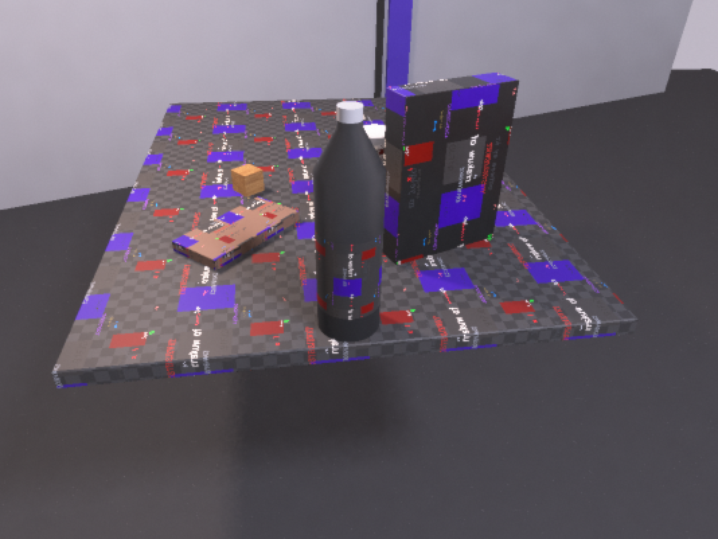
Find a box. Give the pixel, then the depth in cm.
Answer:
(444, 163), 85.0 cm

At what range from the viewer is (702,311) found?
7.502 feet

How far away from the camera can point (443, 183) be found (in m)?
0.870

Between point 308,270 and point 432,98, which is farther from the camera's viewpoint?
point 308,270

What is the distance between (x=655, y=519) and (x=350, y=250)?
1368 mm

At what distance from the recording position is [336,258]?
0.682 meters

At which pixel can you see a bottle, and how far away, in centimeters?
[348,229], 65.6 centimeters

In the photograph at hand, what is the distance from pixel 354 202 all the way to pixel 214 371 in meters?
0.301

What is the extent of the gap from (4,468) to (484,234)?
5.058ft

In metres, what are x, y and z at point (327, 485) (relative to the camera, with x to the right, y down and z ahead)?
(-0.090, 0.616, 1.585)

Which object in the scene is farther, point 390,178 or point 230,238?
point 230,238

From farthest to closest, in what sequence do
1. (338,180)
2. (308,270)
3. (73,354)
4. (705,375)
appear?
(705,375), (308,270), (73,354), (338,180)

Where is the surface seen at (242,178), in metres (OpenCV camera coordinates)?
(-0.230, -0.181, 1.095)

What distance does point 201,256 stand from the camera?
2.946ft

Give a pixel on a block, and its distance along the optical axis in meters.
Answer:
(248, 180), 1.099 meters

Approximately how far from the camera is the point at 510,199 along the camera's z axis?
3.683 feet

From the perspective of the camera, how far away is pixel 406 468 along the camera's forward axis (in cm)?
163.7

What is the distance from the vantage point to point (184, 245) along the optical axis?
0.918 metres

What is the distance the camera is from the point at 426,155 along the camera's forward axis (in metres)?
0.826

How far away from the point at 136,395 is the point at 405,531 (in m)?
0.985
